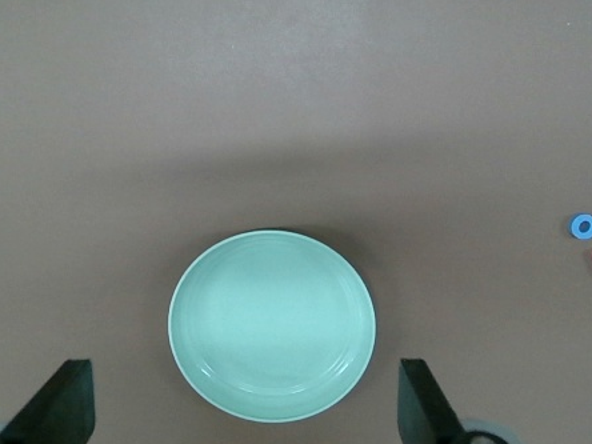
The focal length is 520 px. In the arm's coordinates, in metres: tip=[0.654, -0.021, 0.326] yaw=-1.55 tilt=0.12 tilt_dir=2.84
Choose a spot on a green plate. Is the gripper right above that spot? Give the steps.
Green plate: pixel (271, 312)
Where the gripper would land: (281, 171)
Gap right in the image ≈ -0.013 m
Gap up in the image ≈ -0.140 m
Image right, in the arm's axes = (cos(yaw), sin(yaw)) = (cos(-1.55), sin(-1.55)) = (0.021, -1.000)
Image up, in the arm's axes = (-sin(yaw), cos(yaw)) = (1.000, 0.021)
Move = gap right · image right + gap up · image up = -0.013 · (0.021, -1.000) + (-0.140) · (1.000, 0.021) = (-0.140, 0.010) m
New position = tip + move = (0.654, -0.021) + (-0.140, 0.010) = (0.514, -0.011) m
Length of the move = √((-0.140)² + 0.010²) = 0.140 m
Lined up (within 0.02 m)? 0.140 ≥ 0.02, so no
